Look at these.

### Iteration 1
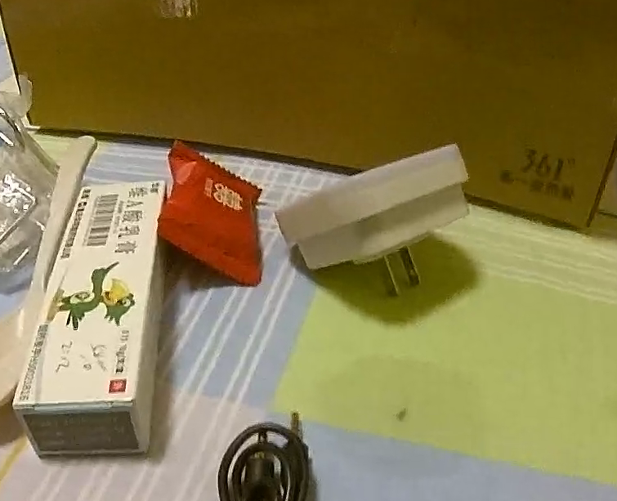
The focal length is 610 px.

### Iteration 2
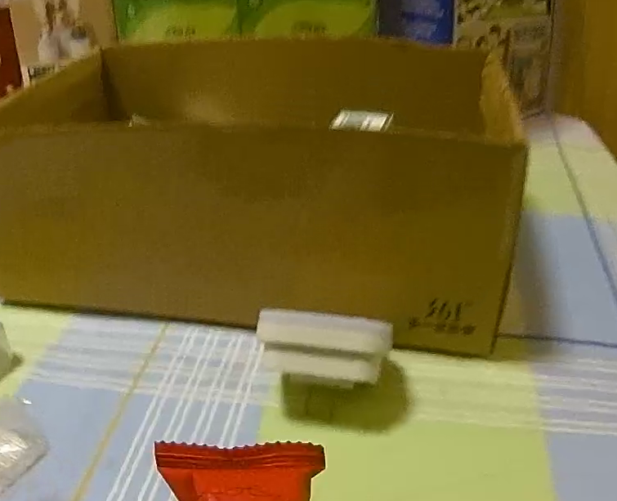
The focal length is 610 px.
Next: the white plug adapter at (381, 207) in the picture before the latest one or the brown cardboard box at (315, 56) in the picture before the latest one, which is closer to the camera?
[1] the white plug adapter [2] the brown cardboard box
[1] the white plug adapter
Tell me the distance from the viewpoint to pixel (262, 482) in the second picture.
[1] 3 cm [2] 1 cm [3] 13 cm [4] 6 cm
[3] 13 cm
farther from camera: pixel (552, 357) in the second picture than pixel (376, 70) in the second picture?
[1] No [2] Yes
[1] No
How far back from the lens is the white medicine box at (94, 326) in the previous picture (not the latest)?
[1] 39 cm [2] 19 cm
[2] 19 cm
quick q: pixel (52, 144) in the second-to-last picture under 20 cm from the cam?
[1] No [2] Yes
[1] No
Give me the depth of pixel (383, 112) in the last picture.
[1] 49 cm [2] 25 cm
[1] 49 cm
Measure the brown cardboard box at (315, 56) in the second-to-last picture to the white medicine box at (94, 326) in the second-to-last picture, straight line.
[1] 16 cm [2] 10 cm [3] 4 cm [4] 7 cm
[1] 16 cm
